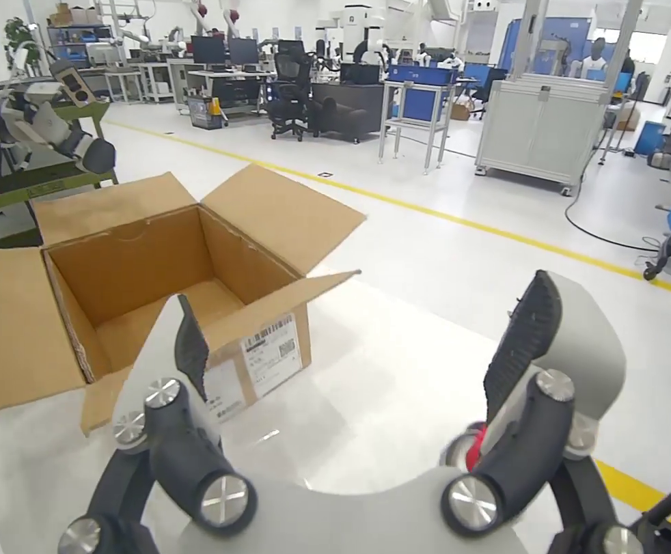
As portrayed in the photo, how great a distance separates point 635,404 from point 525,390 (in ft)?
5.398

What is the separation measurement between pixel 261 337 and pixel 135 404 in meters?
0.312

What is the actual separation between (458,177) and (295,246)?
348.7cm

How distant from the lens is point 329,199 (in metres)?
0.477

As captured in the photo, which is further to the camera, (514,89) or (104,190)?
(514,89)

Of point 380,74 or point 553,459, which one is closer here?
point 553,459

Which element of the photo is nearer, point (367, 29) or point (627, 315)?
point (627, 315)

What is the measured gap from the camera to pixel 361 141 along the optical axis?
4641 millimetres

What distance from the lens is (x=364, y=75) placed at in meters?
4.476

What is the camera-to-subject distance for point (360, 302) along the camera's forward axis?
0.619 m

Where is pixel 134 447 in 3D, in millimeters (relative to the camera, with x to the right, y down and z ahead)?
(-47, 40, 77)

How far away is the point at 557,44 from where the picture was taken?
11.573 ft

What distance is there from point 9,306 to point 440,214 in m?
2.694

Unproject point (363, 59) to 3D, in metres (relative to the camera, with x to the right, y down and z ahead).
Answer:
(0.377, -3.096, 4.578)

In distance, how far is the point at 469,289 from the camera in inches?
71.22

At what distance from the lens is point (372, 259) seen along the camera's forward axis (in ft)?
6.812

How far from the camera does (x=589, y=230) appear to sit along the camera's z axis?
2.521 metres

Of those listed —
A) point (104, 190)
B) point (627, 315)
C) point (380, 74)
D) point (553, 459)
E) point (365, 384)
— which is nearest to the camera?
point (553, 459)

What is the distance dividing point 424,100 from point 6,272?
396.1 cm

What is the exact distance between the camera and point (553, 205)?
2.942m

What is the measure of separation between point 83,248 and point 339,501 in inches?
22.98

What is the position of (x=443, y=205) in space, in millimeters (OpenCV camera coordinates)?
(937, -628, 2840)

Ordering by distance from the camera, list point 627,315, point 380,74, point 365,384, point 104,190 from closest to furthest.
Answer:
point 365,384
point 104,190
point 627,315
point 380,74
